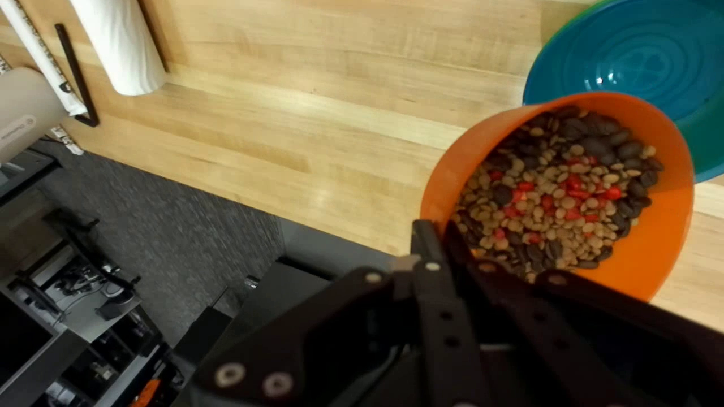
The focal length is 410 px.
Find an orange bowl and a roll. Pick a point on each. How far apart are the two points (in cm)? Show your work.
Orange bowl: pixel (634, 272), depth ≈ 18.7 cm
Roll: pixel (111, 17), depth ≈ 37.1 cm
Offset in the image plane ≈ 39.9 cm
Depth offset = 37.1 - 18.7 = 18.4 cm
Total distance = sqrt(offset in the image plane^2 + depth offset^2) = sqrt(39.9^2 + 18.4^2) = 43.9 cm
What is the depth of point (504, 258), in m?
0.190
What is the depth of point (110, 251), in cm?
377.0
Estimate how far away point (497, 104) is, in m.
0.315
